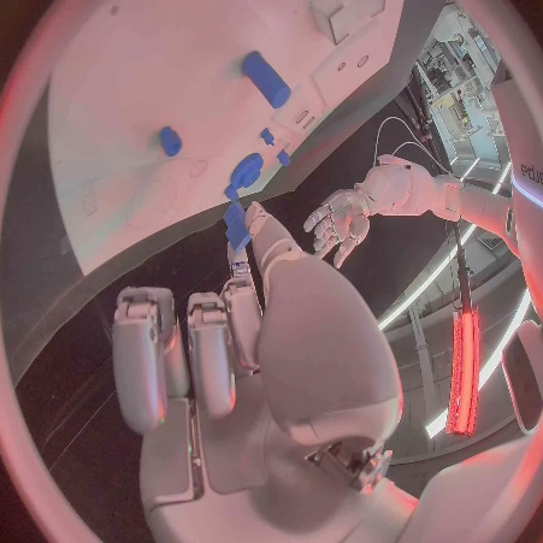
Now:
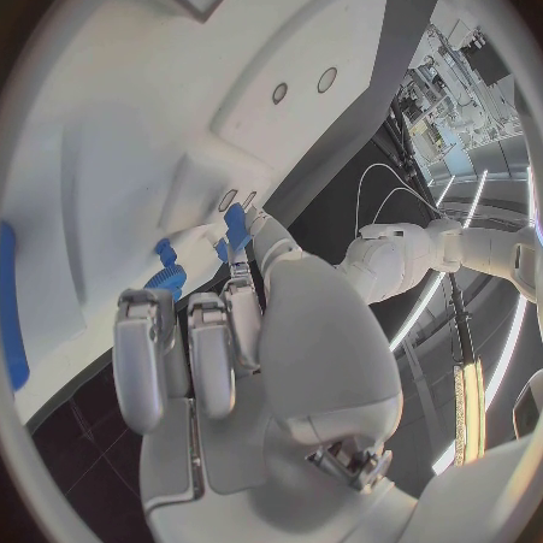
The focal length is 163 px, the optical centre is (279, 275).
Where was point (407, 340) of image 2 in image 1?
[414, 308]
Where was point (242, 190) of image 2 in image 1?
[308, 112]
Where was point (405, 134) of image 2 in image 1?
[424, 99]
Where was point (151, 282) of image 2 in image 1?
[243, 156]
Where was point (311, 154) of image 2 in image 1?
[345, 101]
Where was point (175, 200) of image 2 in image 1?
[284, 101]
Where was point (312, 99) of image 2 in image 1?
[353, 67]
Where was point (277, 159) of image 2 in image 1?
[328, 98]
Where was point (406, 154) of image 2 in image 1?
[424, 118]
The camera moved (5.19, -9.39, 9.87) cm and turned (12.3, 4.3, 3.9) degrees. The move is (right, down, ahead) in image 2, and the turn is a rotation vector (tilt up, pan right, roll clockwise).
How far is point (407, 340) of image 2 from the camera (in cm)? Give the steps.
In image 1: (414, 308)
Lens distortion: too large to triangulate
Estimated depth ≈ 221.6 cm
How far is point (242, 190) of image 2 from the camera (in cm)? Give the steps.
In image 1: (308, 112)
Lens distortion: too large to triangulate
Estimated depth ≈ 14.8 cm
